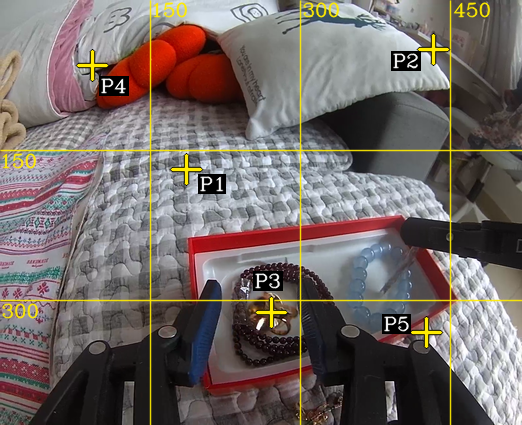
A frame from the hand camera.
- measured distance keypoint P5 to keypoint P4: 94 cm
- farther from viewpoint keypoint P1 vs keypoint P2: Keypoint P2
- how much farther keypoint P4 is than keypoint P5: 32 cm
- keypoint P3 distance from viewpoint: 14 cm
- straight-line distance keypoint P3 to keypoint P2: 109 cm
